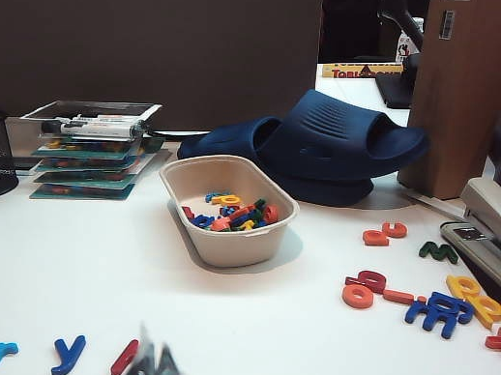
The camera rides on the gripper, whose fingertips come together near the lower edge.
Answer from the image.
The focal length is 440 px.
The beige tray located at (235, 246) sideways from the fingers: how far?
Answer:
38 mm right
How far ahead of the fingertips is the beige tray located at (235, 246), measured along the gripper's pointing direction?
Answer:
242 mm
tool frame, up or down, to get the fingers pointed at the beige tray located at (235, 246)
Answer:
down
